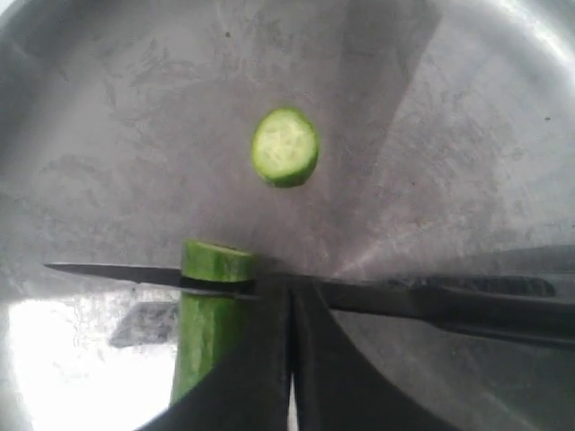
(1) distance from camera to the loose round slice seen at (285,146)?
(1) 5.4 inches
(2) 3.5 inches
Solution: (1)
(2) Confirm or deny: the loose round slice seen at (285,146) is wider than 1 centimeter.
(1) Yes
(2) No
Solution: (1)
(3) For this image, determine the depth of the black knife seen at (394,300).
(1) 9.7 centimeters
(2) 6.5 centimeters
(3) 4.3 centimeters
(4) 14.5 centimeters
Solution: (4)
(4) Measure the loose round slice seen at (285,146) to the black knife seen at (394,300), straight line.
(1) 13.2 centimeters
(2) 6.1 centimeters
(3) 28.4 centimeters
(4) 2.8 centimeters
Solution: (2)
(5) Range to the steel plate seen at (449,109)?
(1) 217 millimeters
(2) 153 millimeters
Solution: (2)
